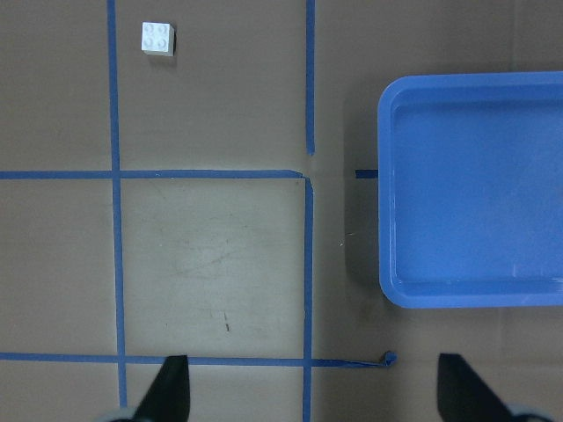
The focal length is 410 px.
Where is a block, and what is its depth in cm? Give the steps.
Position in the image: (157, 40)
Edges: (142, 39), (173, 39)
Size in the image = 173 − 142 = 31 px
True size ≈ 3.6 cm
Depth = focal length × true size ÷ size in the image = 410 × 3.6 ÷ 31 = 47.6 cm
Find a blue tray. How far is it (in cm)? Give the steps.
Position in the image: (471, 142)
Edges: (470, 75), (470, 306)
Size in the image = 306 − 75 = 231 px
True size ≈ 26.3 cm
Depth = focal length × true size ÷ size in the image = 410 × 26.3 ÷ 231 = 46.7 cm
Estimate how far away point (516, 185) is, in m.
0.489
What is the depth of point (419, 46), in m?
0.482
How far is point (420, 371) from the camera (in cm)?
51.5
